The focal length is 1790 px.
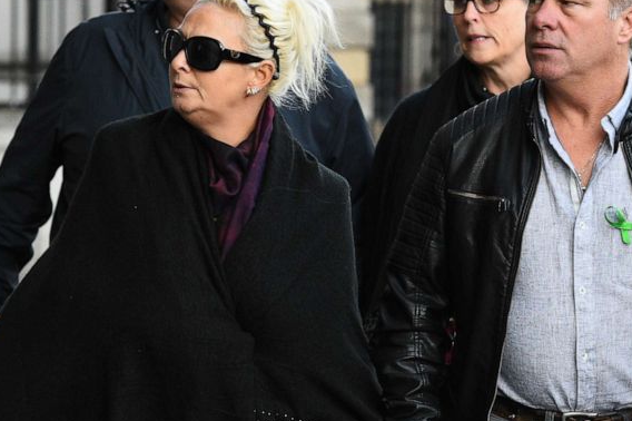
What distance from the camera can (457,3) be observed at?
4618 mm

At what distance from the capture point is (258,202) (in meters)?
3.40

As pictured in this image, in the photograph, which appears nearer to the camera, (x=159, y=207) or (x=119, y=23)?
(x=159, y=207)

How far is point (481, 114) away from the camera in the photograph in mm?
3616

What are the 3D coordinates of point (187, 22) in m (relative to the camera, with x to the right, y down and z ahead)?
(-0.25, -0.37, 3.49)

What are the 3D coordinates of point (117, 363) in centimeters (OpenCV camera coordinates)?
(-37, 29, 334)

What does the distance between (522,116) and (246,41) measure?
57cm

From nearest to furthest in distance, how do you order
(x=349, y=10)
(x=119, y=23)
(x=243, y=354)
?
(x=243, y=354)
(x=119, y=23)
(x=349, y=10)

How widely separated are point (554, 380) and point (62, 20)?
11.5 metres

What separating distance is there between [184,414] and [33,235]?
1.39m

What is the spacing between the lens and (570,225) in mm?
3442

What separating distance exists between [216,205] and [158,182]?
123 mm

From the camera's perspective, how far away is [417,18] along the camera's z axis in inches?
1261

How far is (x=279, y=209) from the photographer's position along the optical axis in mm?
3410

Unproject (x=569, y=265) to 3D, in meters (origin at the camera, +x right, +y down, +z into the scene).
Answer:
(0.49, 0.11, 3.43)

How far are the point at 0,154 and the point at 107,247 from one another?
32.0 feet

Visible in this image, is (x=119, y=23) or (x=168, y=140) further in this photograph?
(x=119, y=23)

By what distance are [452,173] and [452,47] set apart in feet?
55.1

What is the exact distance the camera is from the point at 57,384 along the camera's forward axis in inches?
133

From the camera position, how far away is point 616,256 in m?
3.42

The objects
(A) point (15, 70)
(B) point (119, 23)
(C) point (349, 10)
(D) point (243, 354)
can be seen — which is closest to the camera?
(D) point (243, 354)

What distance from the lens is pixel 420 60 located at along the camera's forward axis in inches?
1072

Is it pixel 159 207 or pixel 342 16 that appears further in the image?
pixel 342 16
